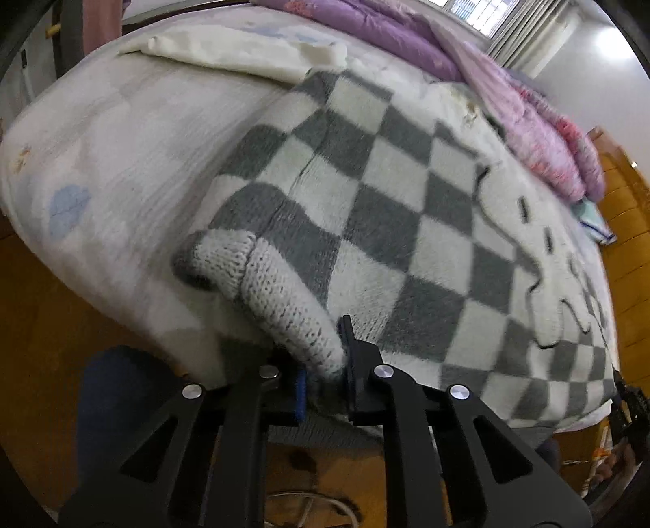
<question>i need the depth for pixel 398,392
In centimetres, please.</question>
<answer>Close to 6.3 centimetres.</answer>
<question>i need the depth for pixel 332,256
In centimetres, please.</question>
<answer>Close to 12.1 centimetres.</answer>
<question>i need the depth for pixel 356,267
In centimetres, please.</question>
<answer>Close to 12.4 centimetres.</answer>
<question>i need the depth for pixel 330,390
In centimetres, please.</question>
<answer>Close to 8.6 centimetres.</answer>
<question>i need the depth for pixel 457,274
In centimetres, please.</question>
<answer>Close to 13.9 centimetres.</answer>
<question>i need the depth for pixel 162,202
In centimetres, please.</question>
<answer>Close to 14.9 centimetres.</answer>
